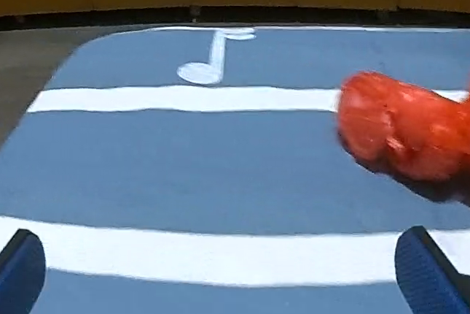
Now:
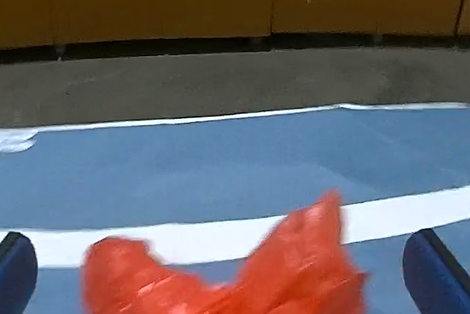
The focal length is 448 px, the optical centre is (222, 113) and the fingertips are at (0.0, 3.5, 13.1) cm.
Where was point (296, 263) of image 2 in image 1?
out of view
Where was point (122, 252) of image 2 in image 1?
[375, 78]
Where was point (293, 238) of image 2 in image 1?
out of view
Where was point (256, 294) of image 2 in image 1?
out of view
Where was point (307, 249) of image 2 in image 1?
out of view
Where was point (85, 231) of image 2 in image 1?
[324, 89]
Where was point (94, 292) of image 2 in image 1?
[356, 108]
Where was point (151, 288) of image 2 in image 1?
[408, 94]
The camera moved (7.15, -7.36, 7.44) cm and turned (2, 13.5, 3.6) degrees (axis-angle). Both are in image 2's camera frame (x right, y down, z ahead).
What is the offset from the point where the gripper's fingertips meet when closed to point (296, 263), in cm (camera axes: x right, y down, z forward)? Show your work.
Same point in image 1: out of view, so can't triangulate
Depth by eye ≈ 13.8 cm
Right of the camera ≈ 2.4 cm
Down from the camera ≈ 4.8 cm
Offset = (right, down, depth) - fingertips = (2.4, 4.8, 13.8) - (0.0, 3.5, 13.1) = (2.4, 1.3, 0.7) cm
Would closing now pinch that exact spot? maybe
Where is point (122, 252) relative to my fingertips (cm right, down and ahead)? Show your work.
Same point in image 1: (375, 78)
Lens distortion: small
Without the rotation = (375, 78) rotated by (-2, -13.5, -3.6) degrees = (262, 89)
Parallax in y = 89 - 252 = -163 px
Pixels from centre = 89 - 113 = -24 px
Depth = (focal length · move down - pixels from centre · move ahead) / parallax = (448 · (-7.36) - (-24) · 7.44) / (-163) = (-3297.28 - (-178.56)) / (-163) = -3118.72 / (-163) = 19.1 cm
Right of the camera ≈ -4.5 cm
Down from the camera ≈ 6.2 cm
Offset = (right, down, depth) - fingertips = (-4.5, 6.2, 19.1) - (0.0, 3.5, 13.1) = (-4.5, 2.7, 6.0) cm
Would closing now pinch that exact spot? no
